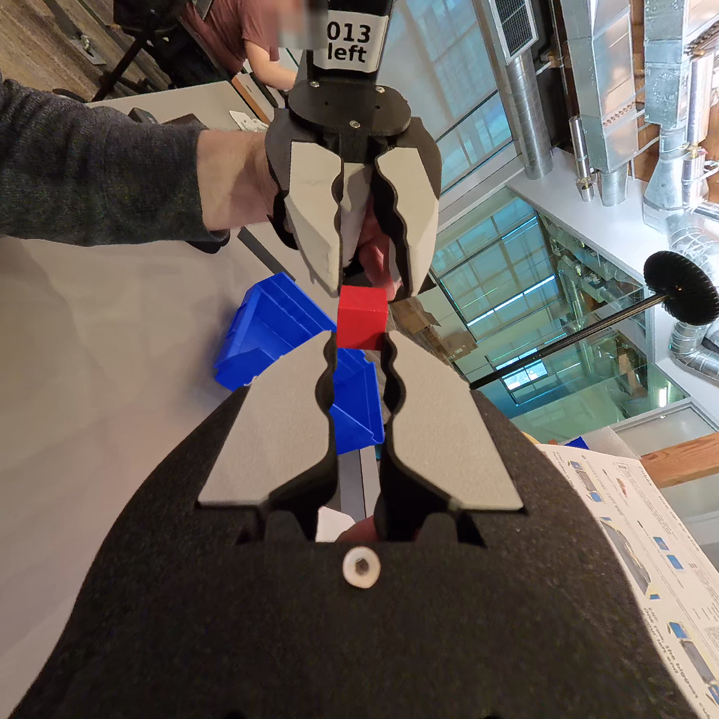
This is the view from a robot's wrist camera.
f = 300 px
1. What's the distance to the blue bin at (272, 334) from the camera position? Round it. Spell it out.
Fifty-nine centimetres.
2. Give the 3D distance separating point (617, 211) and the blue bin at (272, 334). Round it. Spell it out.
Four hundred twenty-one centimetres.
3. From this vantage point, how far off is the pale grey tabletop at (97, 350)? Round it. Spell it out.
Thirty-two centimetres.
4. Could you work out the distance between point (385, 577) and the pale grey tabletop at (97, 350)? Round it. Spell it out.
Thirty-nine centimetres.
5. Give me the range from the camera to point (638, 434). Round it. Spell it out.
Three hundred twenty-one centimetres.
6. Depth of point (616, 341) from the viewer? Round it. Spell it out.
Four hundred twenty-eight centimetres.
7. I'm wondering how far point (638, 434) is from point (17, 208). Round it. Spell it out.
Four hundred forty-eight centimetres.
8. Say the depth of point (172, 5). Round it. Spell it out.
One hundred forty-three centimetres.
